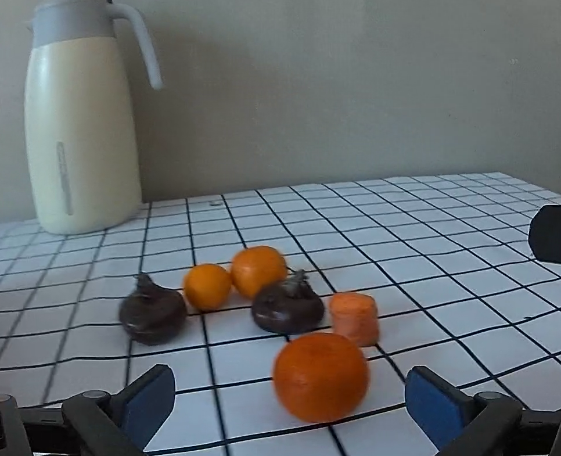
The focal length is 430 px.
<question>Guess how far the checked desk at (466,239) is from the lens. Round it.</question>
<answer>0.39 metres</answer>
<question>From this vantage point, how far off is pixel (219,298)? Round it.</question>
<answer>0.28 metres</answer>
<question>How far off is pixel (240,395) from whoever took this picture? Round it.</question>
<answer>0.20 metres</answer>
